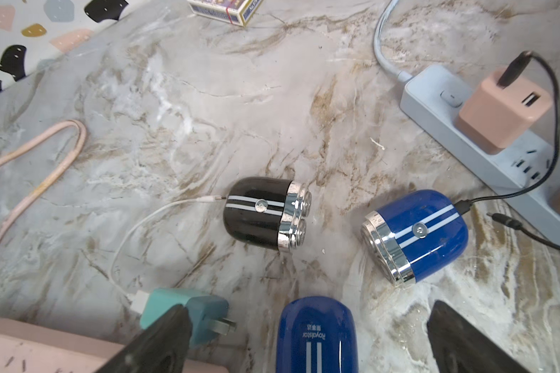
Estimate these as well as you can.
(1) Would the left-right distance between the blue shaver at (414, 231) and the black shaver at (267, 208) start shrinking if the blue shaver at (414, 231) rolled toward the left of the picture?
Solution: Yes.
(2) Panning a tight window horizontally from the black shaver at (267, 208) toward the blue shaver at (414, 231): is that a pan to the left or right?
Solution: Right.
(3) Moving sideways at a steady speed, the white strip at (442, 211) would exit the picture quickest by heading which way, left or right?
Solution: Right.
